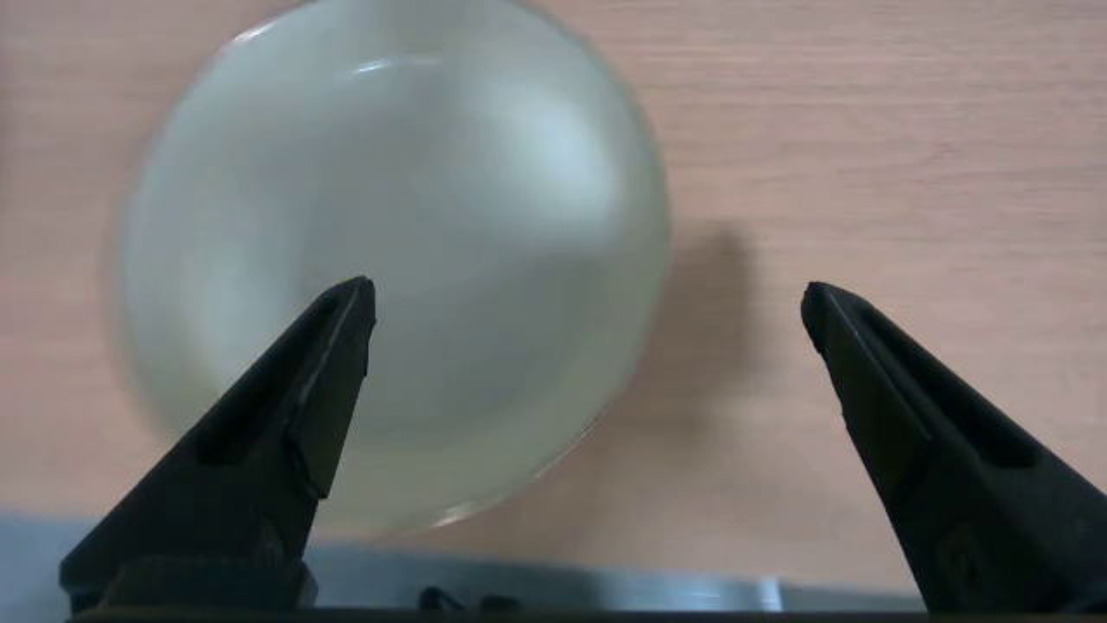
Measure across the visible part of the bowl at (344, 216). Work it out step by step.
Physical span ≈ 16.2 cm
Endpoints: (171, 115), (625, 381)
Apparent span = √((625 − 171)² + (381 − 115)²) = 526 px
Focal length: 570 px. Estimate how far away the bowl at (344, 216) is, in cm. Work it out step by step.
Depth = focal length × physical span / apparent span = 570 × 16.2 / 526 = 17.6 cm
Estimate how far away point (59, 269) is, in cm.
20.4
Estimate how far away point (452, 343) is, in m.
0.181
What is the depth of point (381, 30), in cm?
18.0
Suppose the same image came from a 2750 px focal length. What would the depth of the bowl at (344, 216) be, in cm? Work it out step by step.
Depth = focal length × physical span / apparent span = 2750 × 16.2 / 526 = 84.7 cm
